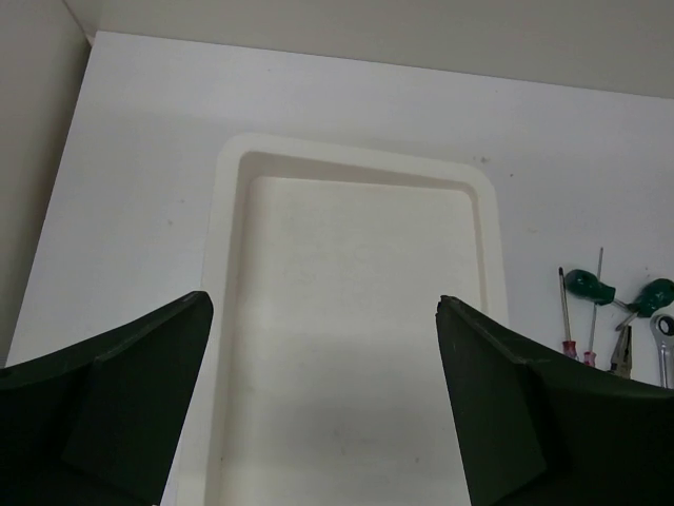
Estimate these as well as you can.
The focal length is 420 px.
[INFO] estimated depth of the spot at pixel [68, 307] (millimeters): 493
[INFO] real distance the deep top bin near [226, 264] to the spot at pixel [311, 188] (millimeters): 87
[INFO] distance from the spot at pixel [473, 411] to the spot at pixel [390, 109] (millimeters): 554
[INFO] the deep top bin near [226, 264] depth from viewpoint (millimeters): 247
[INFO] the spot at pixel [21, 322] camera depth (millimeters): 485
